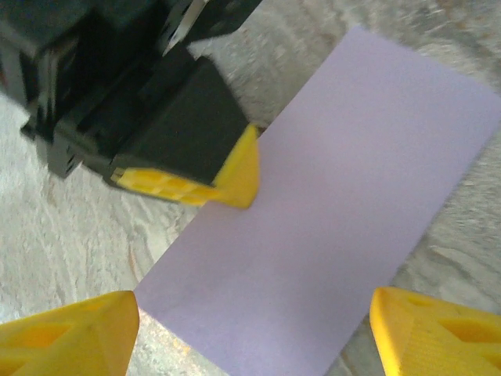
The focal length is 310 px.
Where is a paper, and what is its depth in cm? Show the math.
Location: (264, 286)
Edge pixels: (210, 358), (430, 59)
Apparent size = √((430 - 210)² + (358 - 59)²) = 371 px
True size ≈ 21.5 cm
Distance = focal length · true size / apparent size = 310 · 21.5 / 371 = 18.0 cm
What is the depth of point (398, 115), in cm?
17.9
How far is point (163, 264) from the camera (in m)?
0.181
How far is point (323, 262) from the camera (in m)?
0.165
